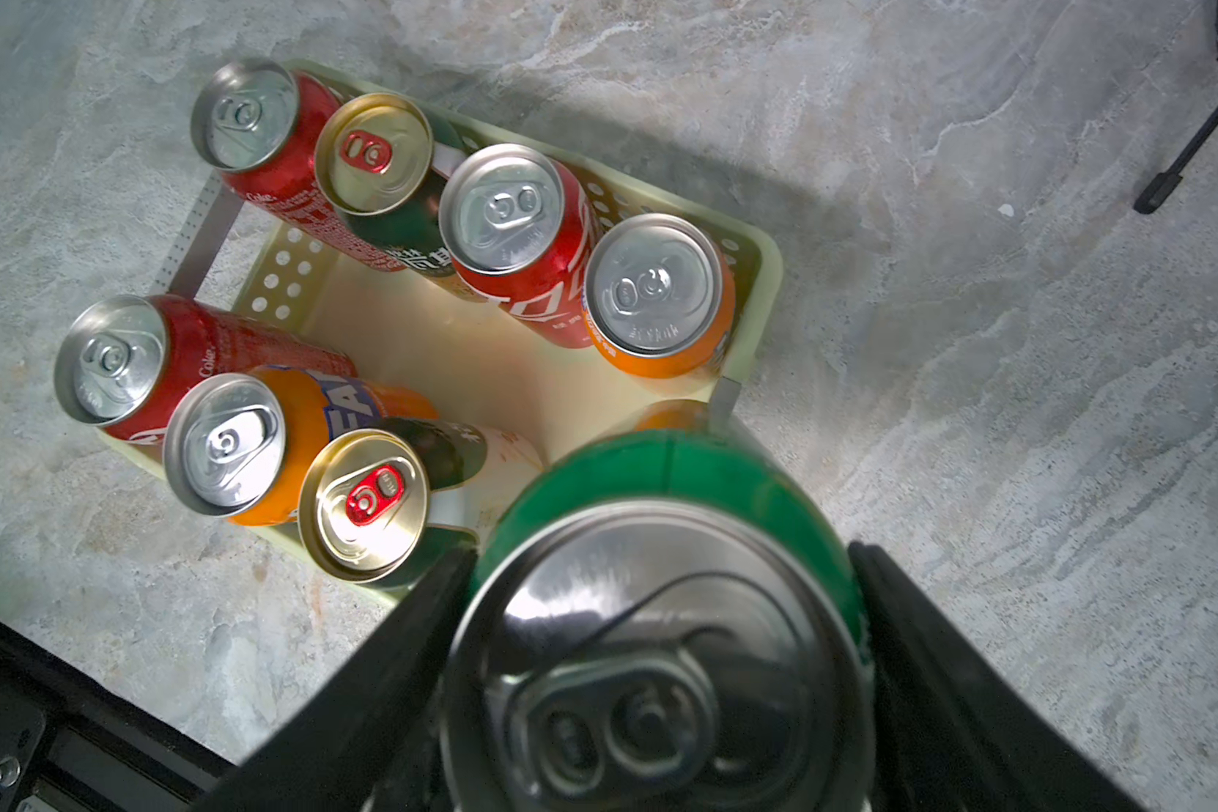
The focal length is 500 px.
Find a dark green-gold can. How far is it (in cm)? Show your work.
Location: (388, 157)
Edge pixels: (382, 249), (453, 128)
Span in the image = √((453 − 382)² + (249 − 128)²) = 140 px
Actual span ≈ 6.2 cm
Depth = focal length × actual span / span in the image = 500 × 6.2 / 140 = 22.1 cm
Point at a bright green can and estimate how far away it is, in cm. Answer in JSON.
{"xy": [656, 670], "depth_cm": 6.5}
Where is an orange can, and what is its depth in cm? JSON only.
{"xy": [251, 429], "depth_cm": 19.9}
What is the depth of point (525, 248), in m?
0.208
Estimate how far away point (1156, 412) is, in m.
0.281
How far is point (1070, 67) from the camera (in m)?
0.333
